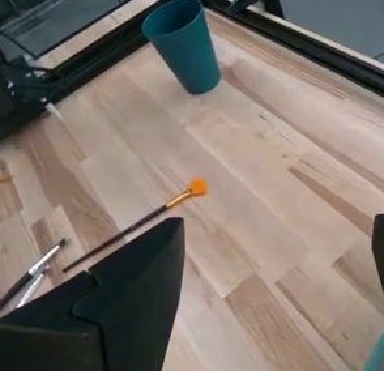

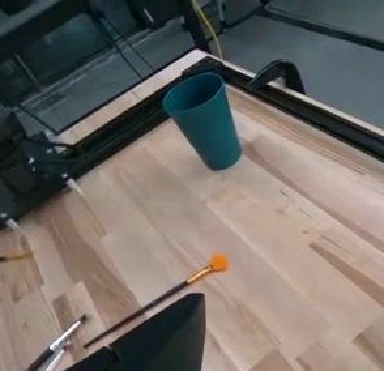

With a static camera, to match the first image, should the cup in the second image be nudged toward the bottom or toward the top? Toward the top
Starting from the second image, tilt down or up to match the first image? Down
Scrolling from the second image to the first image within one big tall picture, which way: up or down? Down
